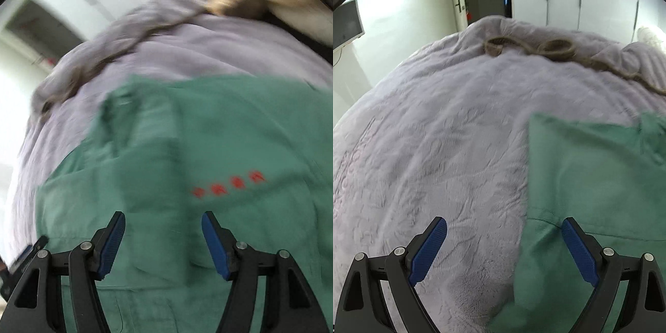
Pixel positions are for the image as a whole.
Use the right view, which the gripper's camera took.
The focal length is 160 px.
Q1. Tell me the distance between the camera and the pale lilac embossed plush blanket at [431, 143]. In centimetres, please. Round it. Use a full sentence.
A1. The estimated depth of the pale lilac embossed plush blanket at [431, 143] from the camera is 18 cm.

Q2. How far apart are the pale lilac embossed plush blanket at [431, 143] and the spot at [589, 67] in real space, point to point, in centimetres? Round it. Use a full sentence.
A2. The spot at [589, 67] lies at a distance from the pale lilac embossed plush blanket at [431, 143] of about 44 cm.

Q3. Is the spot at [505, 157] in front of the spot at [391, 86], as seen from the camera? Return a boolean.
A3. true

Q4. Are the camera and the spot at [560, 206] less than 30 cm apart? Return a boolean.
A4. true

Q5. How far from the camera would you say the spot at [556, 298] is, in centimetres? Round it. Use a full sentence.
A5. From the viewpoint of this photo, the spot at [556, 298] is 8 cm away.

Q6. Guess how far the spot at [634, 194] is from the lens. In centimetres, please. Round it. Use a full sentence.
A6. The spot at [634, 194] lies at roughly 13 cm from the camera.

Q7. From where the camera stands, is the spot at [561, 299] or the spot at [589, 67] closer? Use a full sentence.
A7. The nearer to the camera, of the spot at [561, 299] and the spot at [589, 67], is the spot at [561, 299].

